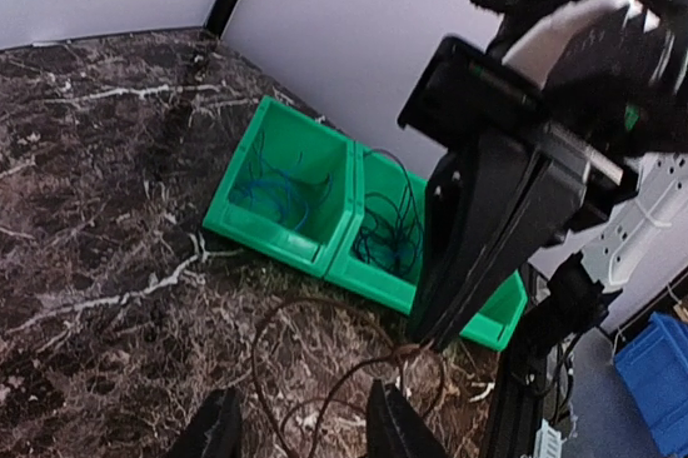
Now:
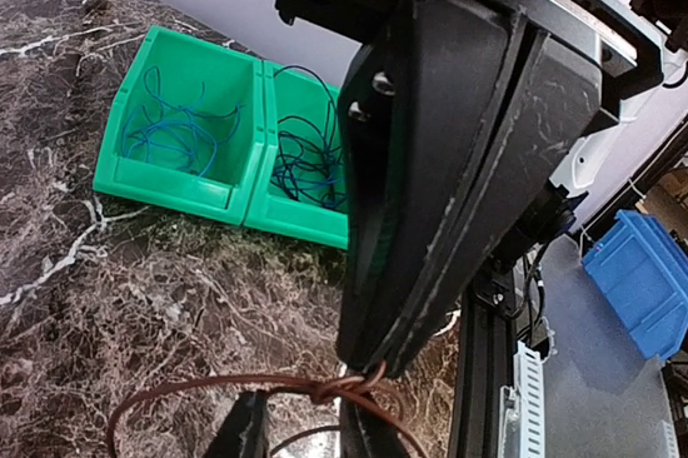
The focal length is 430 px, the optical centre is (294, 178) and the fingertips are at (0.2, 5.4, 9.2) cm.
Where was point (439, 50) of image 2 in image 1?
[489, 165]
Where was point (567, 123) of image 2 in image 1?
[557, 214]
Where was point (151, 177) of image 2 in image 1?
[254, 224]
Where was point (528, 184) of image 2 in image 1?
[531, 245]
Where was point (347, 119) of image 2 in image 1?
[432, 197]
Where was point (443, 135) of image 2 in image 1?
[484, 212]
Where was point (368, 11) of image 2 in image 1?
[455, 132]
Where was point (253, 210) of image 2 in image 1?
[334, 267]
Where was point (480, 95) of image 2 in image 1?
[508, 193]
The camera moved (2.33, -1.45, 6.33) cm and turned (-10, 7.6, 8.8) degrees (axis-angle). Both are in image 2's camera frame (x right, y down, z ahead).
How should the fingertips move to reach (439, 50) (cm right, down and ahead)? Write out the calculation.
Same point in image 1: (489, 165)
Lens distortion: too large to triangulate
Depth by eye ≈ 7.2 cm
Right of the camera ≈ 2.6 cm
Down from the camera ≈ -2.3 cm
Offset = (right, down, depth) − fingertips = (2.6, -2.3, 7.2) − (0.2, 5.4, 9.2) = (2.4, -7.7, -2.0) cm
Would the fingertips close on that exact spot? no
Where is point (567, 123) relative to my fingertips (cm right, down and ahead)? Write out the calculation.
Same point in image 1: (557, 214)
Lens distortion: too large to triangulate
Depth by eye ≈ 7.4 cm
Right of the camera ≈ 5.5 cm
Down from the camera ≈ -1.1 cm
Offset = (right, down, depth) − fingertips = (5.5, -1.1, 7.4) − (0.2, 5.4, 9.2) = (5.3, -6.5, -1.8) cm
Would the fingertips close on that exact spot? no
